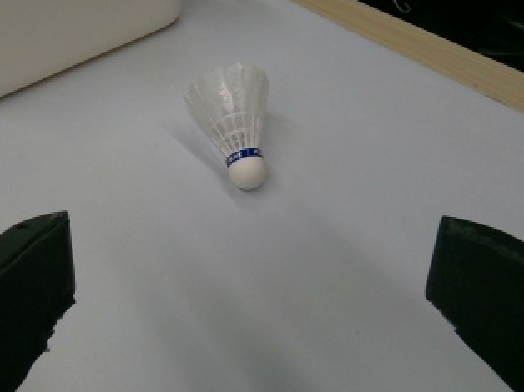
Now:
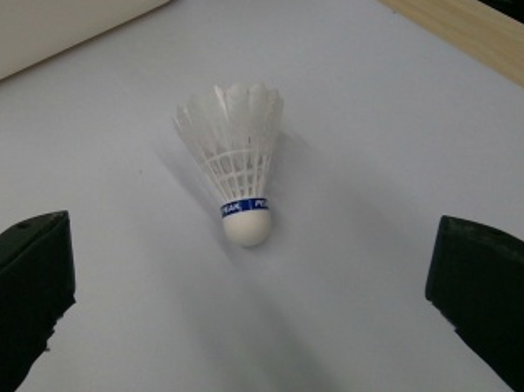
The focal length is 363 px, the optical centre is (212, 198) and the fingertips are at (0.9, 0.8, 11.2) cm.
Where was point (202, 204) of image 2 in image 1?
[209, 165]
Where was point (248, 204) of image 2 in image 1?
[247, 153]
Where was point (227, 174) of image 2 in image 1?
[230, 132]
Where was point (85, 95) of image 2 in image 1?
[106, 93]
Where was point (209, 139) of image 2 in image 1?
[215, 105]
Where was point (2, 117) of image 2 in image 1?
[35, 112]
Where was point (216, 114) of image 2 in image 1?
[220, 85]
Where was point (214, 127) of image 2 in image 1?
[219, 95]
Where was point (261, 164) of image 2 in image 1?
[255, 124]
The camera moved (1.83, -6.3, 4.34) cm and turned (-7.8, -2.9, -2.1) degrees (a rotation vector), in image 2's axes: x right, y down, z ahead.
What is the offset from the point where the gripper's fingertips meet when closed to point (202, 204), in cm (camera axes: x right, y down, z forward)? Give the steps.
Match in image 1: (209, 165)
Lens distortion: small
Corrected for the turn = (209, 165) rotated by (7.8, 2.9, 2.1) degrees = (230, 114)
Shift in y = 114 - 204 = -90 px
Pixels from centre = 114 - 198 = -84 px
Depth = (focal length · move down - pixels from centre · move ahead) / shift = (363 · (-6.3) - (-84) · 4.34) / (-90) = (-2286.9 - (-364.56)) / (-90) = -1922.34 / (-90) = 21.4 cm
Right of the camera = (x - centre x) · depth / focal length = (202 - 212) · 21.4 / 363 = -0.6 cm
Down from the camera = (y - centre y) · depth / focal length = (204 - 198) · 21.4 / 363 = 0.4 cm
Offset = (right, down, depth) - fingertips = (-0.6, 0.4, 21.4) - (0.9, 0.8, 11.2) = (-1.5, -0.4, 10.2) cm
Between the fingers? no
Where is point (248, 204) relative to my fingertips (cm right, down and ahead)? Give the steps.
Match in image 1: (247, 153)
Lens distortion: small
Corrected for the turn = (247, 153) rotated by (7.8, 2.9, 2.1) degrees = (269, 103)
Shift in y = 103 - 204 = -101 px
Pixels from centre = 103 - 198 = -95 px
Depth = (focal length · move down - pixels from centre · move ahead) / shift = (363 · (-6.3) - (-95) · 4.34) / (-101) = (-2286.9 - (-412.3)) / (-101) = -1874.6 / (-101) = 18.6 cm
Right of the camera = (x - centre x) · depth / focal length = (248 - 212) · 18.6 / 363 = 1.8 cm
Down from the camera = (y - centre y) · depth / focal length = (204 - 198) · 18.6 / 363 = 0.3 cm
Offset = (right, down, depth) - fingertips = (1.8, 0.3, 18.6) - (0.9, 0.8, 11.2) = (0.9, -0.5, 7.4) cm
Between the fingers? no
